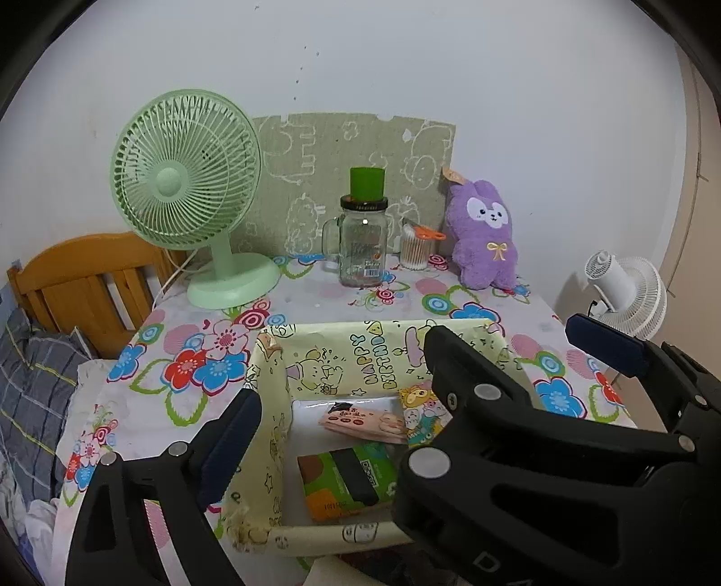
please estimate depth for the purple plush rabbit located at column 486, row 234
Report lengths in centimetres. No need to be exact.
44 centimetres

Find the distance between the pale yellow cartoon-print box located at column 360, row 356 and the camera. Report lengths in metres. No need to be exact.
0.22 metres

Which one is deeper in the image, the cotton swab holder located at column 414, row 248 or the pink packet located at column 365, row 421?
the cotton swab holder

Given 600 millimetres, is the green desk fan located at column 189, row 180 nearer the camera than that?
yes

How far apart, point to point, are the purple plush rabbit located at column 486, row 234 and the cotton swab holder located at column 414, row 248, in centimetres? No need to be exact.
13 centimetres

